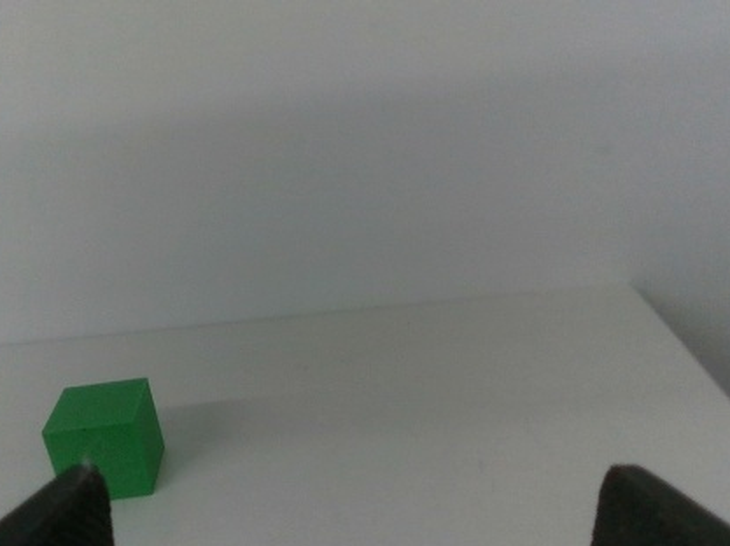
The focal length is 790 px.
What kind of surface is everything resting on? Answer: It's a plain, flat, pale surface with pale walls around it.
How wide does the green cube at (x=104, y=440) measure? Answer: 66 mm.
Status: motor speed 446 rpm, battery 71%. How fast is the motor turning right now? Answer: The motor speed is 446 rpm.
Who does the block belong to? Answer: I can't tell from a photo.
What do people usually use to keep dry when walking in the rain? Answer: An umbrella or a raincoat.
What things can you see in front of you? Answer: I can see a green cube and two dark gripper fingertips at the bottom edge.
